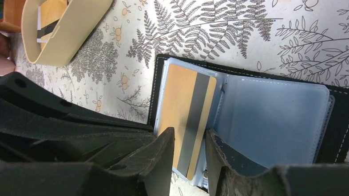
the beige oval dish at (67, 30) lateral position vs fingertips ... 15.2 cm to the left
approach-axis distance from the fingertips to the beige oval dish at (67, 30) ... 14.2 cm
